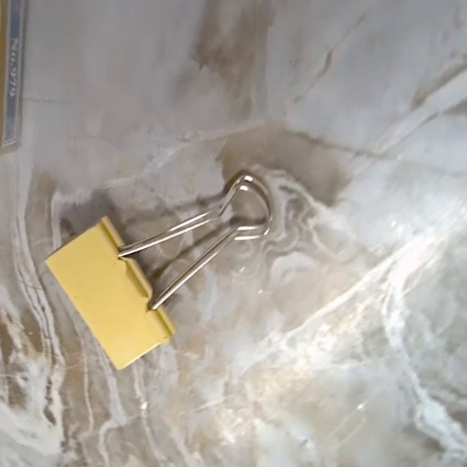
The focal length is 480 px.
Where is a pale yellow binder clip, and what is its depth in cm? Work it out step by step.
Position in the image: (96, 270)
Edge pixels: (81, 316), (266, 190)
Apparent span = sqrt((266 - 81)^2 + (316 - 190)^2) = 224 px
Actual span: about 8.2 cm
Distance = focal length * actual span / apparent span = 480 * 8.2 / 224 = 17.6 cm
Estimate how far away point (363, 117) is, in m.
0.158
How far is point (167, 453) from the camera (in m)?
0.223
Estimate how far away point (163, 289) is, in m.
0.195
